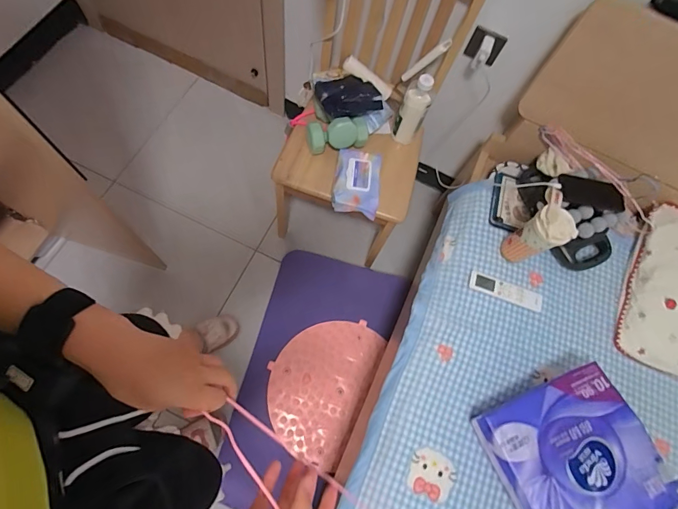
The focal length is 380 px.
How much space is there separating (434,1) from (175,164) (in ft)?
3.471

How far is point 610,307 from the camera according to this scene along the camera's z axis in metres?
0.983

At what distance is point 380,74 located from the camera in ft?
3.742

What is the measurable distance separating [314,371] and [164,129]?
110.7 centimetres

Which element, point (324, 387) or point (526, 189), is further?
point (324, 387)

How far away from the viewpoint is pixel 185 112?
5.050 ft

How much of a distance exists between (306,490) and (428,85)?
3.020 ft

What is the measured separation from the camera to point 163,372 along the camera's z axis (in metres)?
0.354

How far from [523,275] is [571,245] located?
13.7 cm

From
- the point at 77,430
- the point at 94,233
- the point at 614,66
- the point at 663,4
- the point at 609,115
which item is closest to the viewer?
the point at 77,430

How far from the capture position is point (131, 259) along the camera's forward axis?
1.277 m

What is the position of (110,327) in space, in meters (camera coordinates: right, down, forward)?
(-0.205, 0.066, 0.341)

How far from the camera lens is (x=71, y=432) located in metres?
0.376

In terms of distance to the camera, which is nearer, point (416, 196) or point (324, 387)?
point (324, 387)

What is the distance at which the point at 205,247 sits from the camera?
1.403 meters

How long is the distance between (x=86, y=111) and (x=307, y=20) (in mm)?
913

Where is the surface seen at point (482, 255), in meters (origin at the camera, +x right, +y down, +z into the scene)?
(0.371, 0.002, 0.983)

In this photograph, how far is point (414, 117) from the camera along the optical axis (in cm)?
105.1

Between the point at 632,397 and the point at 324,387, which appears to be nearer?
the point at 632,397

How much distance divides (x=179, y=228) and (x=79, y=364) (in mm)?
1158

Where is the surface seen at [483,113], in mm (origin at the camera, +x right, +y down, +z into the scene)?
(459, -448, 1207)

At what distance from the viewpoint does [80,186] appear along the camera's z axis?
1115 millimetres

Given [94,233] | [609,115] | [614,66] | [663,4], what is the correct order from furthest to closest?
1. [94,233]
2. [609,115]
3. [614,66]
4. [663,4]
